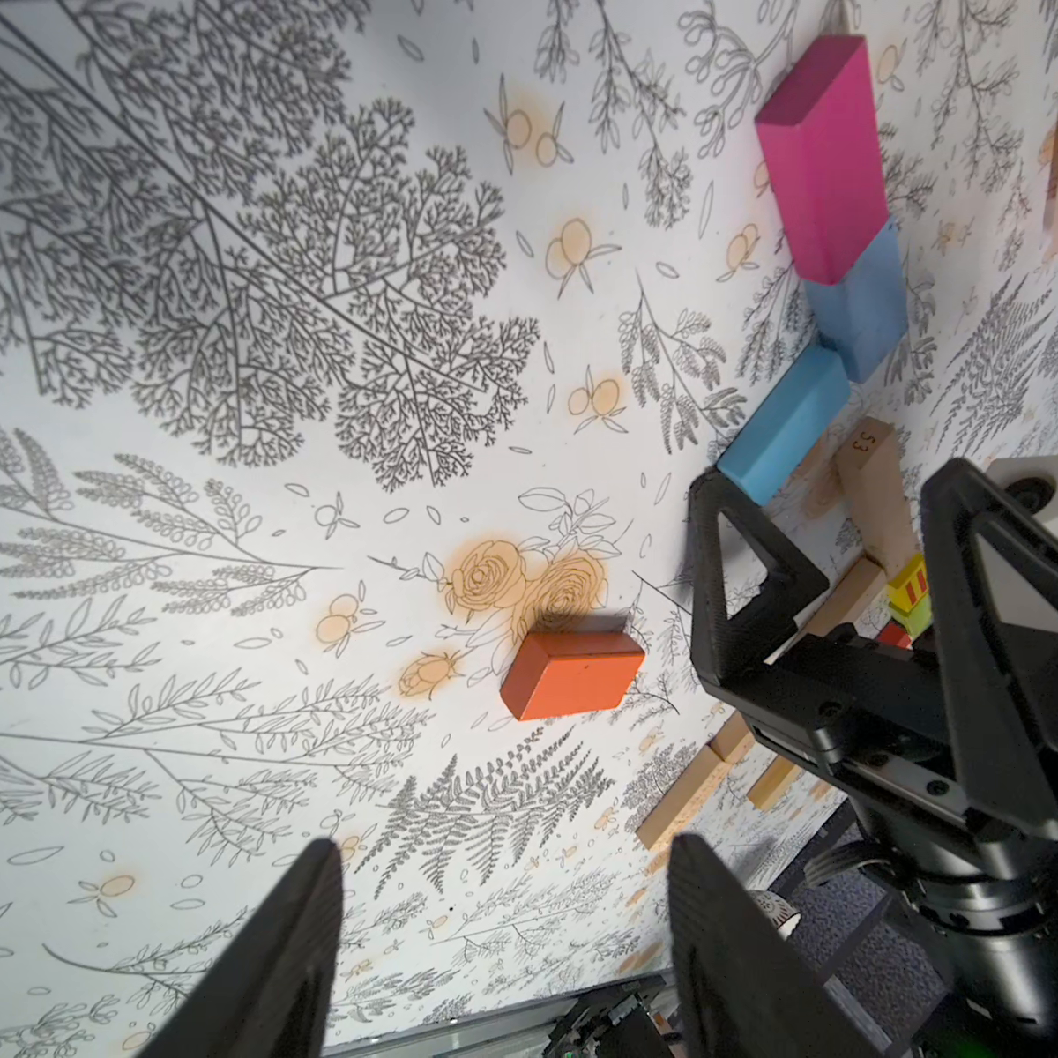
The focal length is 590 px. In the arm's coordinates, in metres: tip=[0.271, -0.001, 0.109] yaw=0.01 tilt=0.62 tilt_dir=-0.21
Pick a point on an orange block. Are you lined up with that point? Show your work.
Orange block: pixel (571, 673)
Where the gripper would land, going straight down: (301, 559)
Gap right in the image ≈ 0.085 m
Gap up in the image ≈ -0.077 m
Image right, in the arm's axes = (cos(yaw), sin(yaw)) = (cos(0.01), sin(0.01)) = (1.000, 0.010)
Image up, in the arm's axes = (-sin(yaw), cos(yaw)) = (-0.010, 1.000)
Move = gap right × image right + gap up × image up = 0.085 × (1.000, 0.010) + (-0.077) × (-0.010, 1.000) = (0.086, -0.076) m
Goal = tip + move = (0.271, -0.001) + (0.086, -0.076) = (0.357, -0.077) m
Length of the move = √(0.086² + (-0.076)²) = 0.115 m
Lined up (within 0.02 m)? 0.115 ≥ 0.02, so no
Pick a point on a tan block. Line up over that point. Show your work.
Tan block: pixel (868, 511)
Where the gripper would land, going straight down: (301, 559)
Gap right in the image ≈ 0.287 m
Gap up in the image ≈ -0.079 m (measured in the arm's xy plane; from this camera angle, the point appears above the landing spot)
Image right, in the arm's axes = (cos(yaw), sin(yaw)) = (cos(0.01), sin(0.01)) = (1.000, 0.010)
Image up, in the arm's axes = (-sin(yaw), cos(yaw)) = (-0.010, 1.000)
Move = gap right × image right + gap up × image up = 0.287 × (1.000, 0.010) + (-0.079) × (-0.010, 1.000) = (0.288, -0.076) m
Goal = tip + move = (0.271, -0.001) + (0.288, -0.076) = (0.559, -0.077) m
Length of the move = √(0.288² + (-0.076)²) = 0.298 m
Lined up already (within 0.02 m)? 0.298 ≥ 0.02, so no
